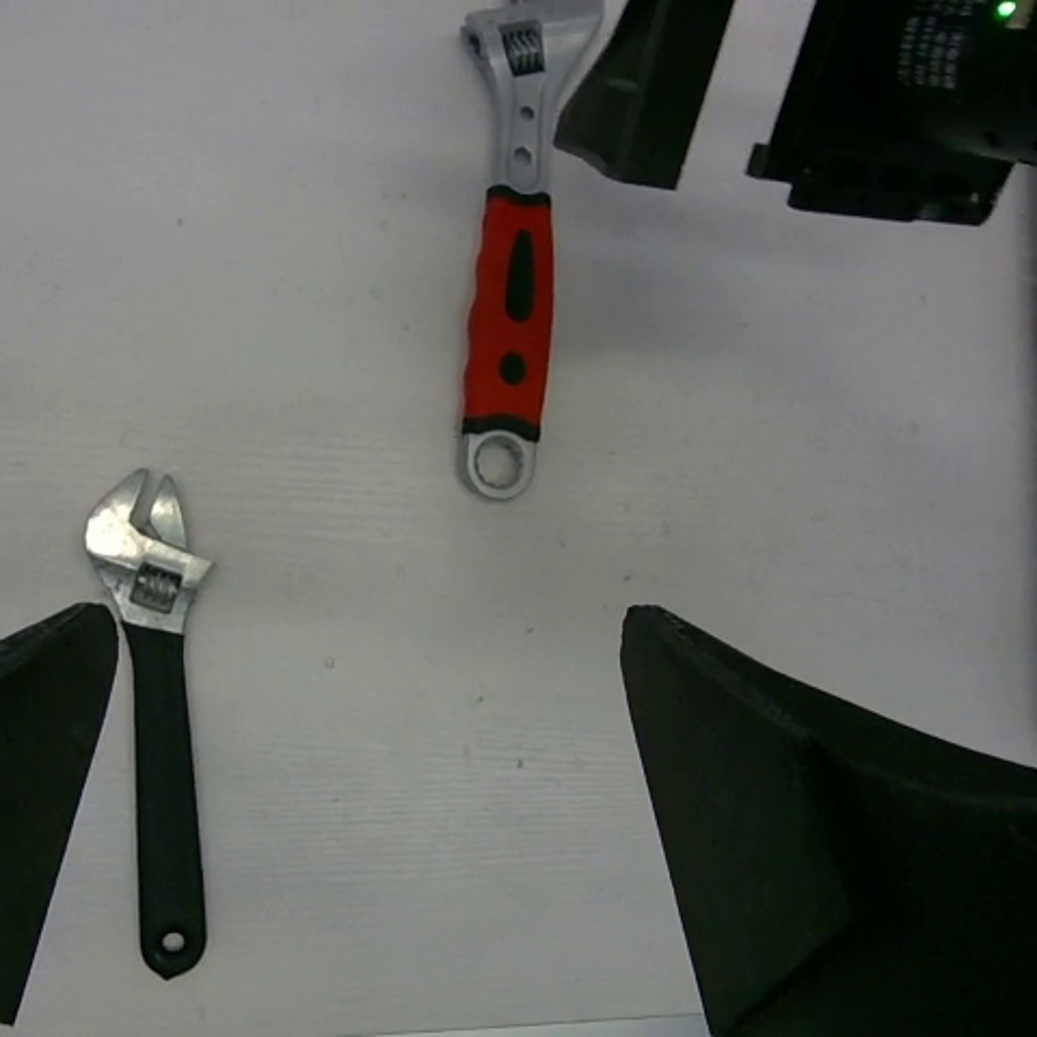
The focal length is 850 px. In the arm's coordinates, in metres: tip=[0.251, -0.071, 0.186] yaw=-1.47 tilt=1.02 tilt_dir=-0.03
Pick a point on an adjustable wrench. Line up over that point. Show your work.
Adjustable wrench: pixel (526, 44)
Going straight down, the gripper lands at: (287, 627)
Offset right in the image ≈ 0.098 m
Offset up in the image ≈ 0.251 m
Image right, in the arm's axes = (cos(yaw), sin(yaw)) = (cos(-1.47), sin(-1.47)) = (0.101, -0.995)
Image up, in the arm's axes = (-sin(yaw), cos(yaw)) = (0.995, 0.101)
Move = offset right * image right + offset up * image up = 0.098 * (0.101, -0.995) + 0.251 * (0.995, 0.101) = (0.260, -0.072) m
Goal = tip + move = (0.251, -0.071) + (0.260, -0.072) = (0.511, -0.143) m
Length of the move = sqrt(0.260^2 + (-0.072)^2) = 0.270 m
Lined up before moving (within 0.02 m)? 0.270 >= 0.02, so no
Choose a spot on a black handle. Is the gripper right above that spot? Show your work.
Black handle: pixel (165, 776)
Going straight down, the gripper lands at: (287, 627)
Offset right in the image ≈ -0.045 m
Offset up in the image ≈ -0.056 m
Image right, in the arm's axes = (cos(yaw), sin(yaw)) = (cos(-1.47), sin(-1.47)) = (0.101, -0.995)
Image up, in the arm's axes = (-sin(yaw), cos(yaw)) = (0.995, 0.101)
Move = offset right * image right + offset up * image up = -0.045 * (0.101, -0.995) + (-0.056) * (0.995, 0.101) = (-0.060, 0.039) m
Goal = tip + move = (0.251, -0.071) + (-0.060, 0.039) = (0.191, -0.032) m
Length of the move = sqrt((-0.060)^2 + 0.039^2) = 0.072 m
Lined up (within 0.02 m)? 0.072 >= 0.02, so no
